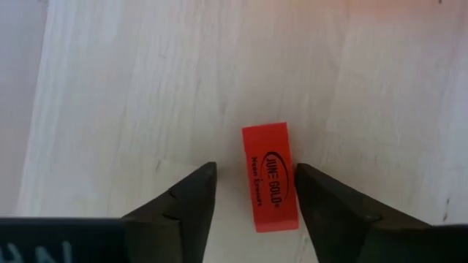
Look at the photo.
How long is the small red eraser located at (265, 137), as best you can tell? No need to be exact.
Probably 44 mm.
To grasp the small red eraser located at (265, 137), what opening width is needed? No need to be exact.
Roughly 18 mm.
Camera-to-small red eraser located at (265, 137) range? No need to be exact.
97 mm from the camera.
